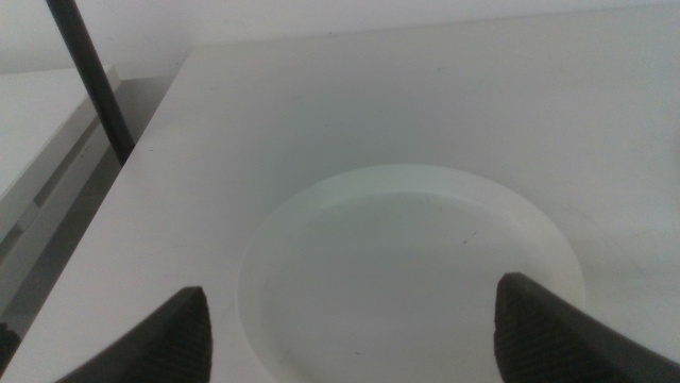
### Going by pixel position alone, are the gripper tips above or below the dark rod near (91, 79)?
below

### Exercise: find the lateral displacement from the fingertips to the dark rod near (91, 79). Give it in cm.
left: 20.3 centimeters

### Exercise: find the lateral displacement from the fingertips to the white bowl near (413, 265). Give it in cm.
right: 4.0 centimeters

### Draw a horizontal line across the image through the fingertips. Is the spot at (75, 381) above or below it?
below

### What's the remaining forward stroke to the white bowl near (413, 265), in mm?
approximately 152 millimeters

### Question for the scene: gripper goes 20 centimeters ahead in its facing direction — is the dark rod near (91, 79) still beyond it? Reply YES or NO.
YES

